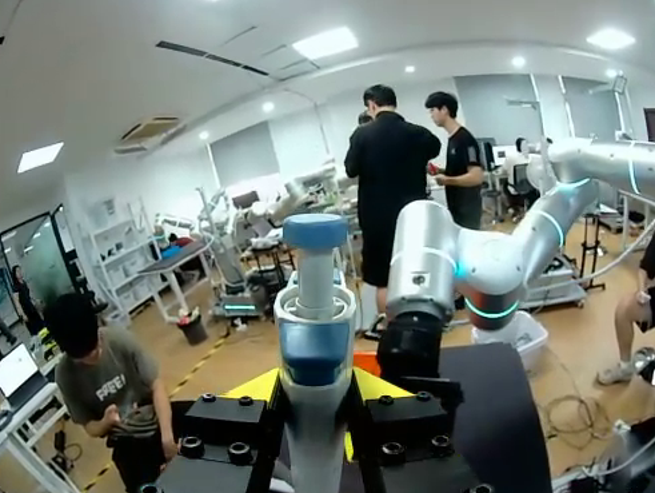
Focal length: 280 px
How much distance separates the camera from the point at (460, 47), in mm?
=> 2625 mm
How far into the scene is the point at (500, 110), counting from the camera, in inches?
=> 157.8 in
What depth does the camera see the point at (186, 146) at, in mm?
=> 5225 mm
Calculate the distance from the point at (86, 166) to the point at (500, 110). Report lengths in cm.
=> 716.8 cm
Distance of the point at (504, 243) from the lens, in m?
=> 0.345 m
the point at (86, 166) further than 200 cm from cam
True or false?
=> true
